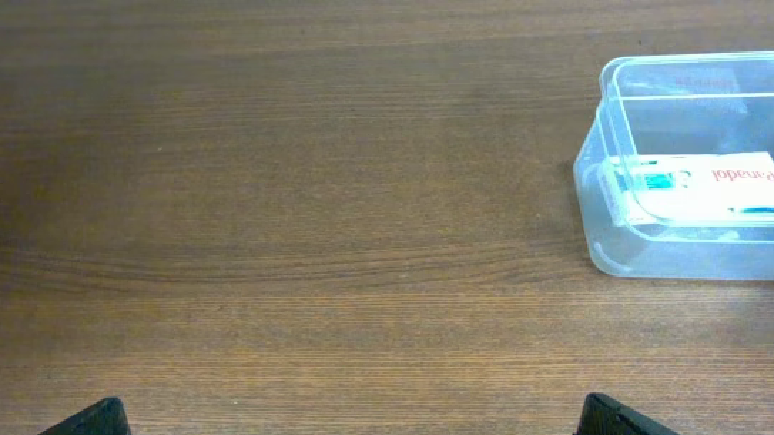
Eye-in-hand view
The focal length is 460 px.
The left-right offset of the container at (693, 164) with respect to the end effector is 0.254 m to the right.
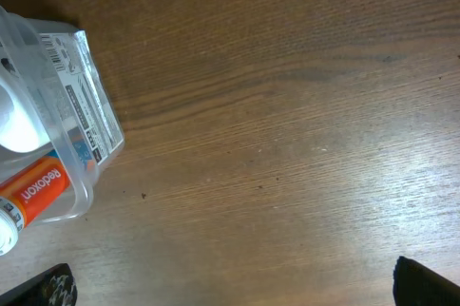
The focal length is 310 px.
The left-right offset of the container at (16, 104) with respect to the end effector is 0.115 m to the left.
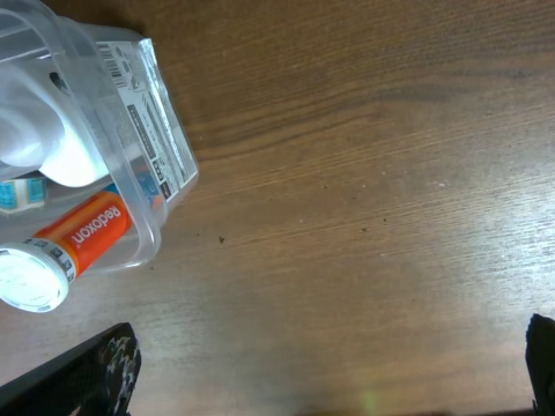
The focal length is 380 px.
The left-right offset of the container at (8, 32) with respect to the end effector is 0.139 m to the left.
